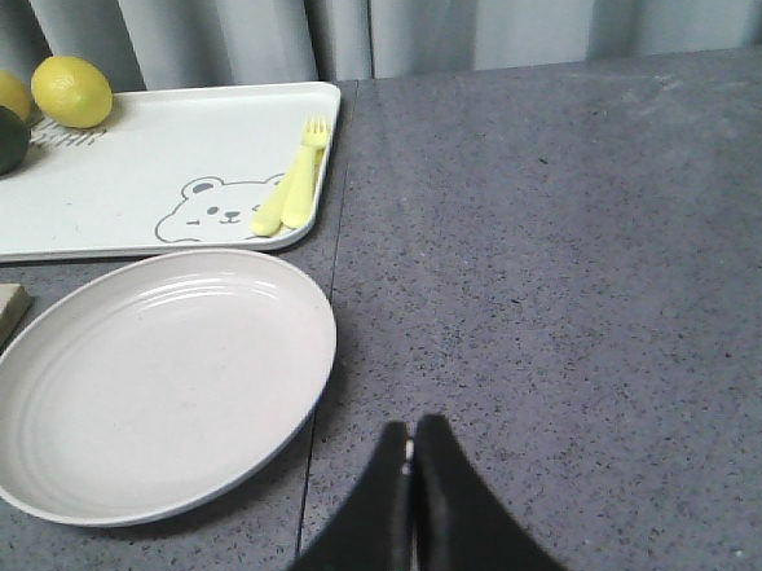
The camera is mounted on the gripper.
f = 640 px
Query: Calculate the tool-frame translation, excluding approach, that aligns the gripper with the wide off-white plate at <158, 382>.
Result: left: 6.1 inches, then down: 4.5 inches
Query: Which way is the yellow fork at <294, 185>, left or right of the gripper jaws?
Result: left
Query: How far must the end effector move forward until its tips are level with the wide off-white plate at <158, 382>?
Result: 9.5 inches
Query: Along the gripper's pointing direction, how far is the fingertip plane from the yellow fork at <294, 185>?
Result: 16.3 inches
